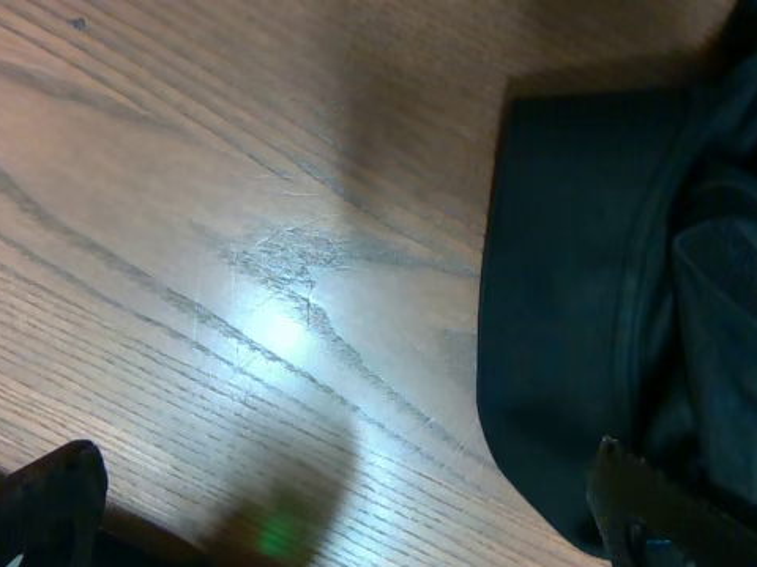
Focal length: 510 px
The lateral correction needed for the black garment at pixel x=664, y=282 is to the right.
Measured from the camera, the black garment is 21.9 cm away.
